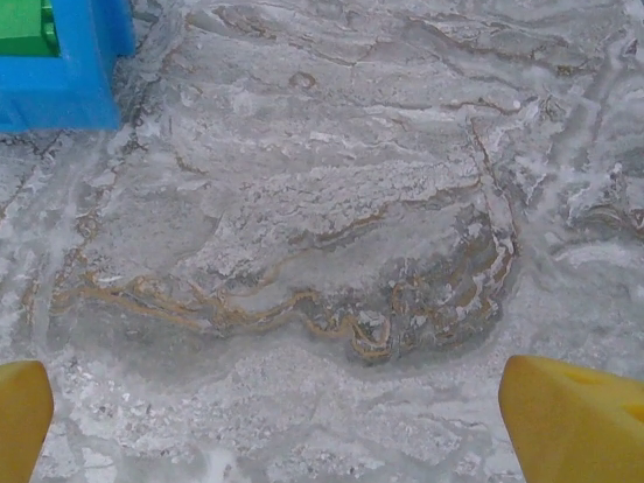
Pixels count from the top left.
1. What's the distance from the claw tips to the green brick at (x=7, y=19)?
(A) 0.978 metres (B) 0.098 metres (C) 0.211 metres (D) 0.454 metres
C
